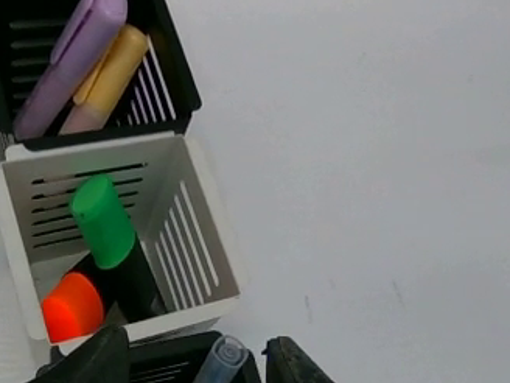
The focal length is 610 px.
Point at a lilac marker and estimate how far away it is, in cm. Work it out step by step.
Position in the image: (98, 17)
Endpoints: (52, 54), (86, 74)
Size in the image = √((86 - 52)² + (74 - 54)²) = 39 px
Actual size ≈ 1.8 cm
Distance from the camera = focal length · actual size / size in the image = 610 · 1.8 / 39 = 28.2 cm
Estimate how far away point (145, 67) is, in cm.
29.7
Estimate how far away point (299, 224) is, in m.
0.385
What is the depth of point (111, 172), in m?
0.265
